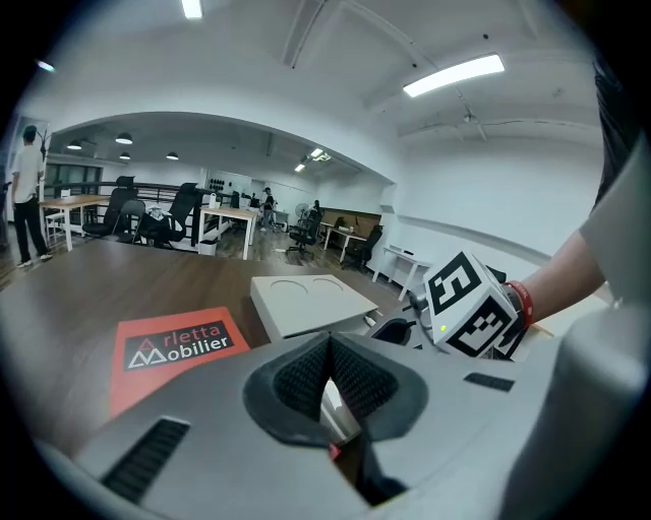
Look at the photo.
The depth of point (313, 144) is 210 centimetres.
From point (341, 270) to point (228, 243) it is 294 centimetres.
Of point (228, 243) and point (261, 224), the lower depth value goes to point (228, 243).
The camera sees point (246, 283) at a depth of 38 centimetres.
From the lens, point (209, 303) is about 26 centimetres away.
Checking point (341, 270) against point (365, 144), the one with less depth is point (341, 270).
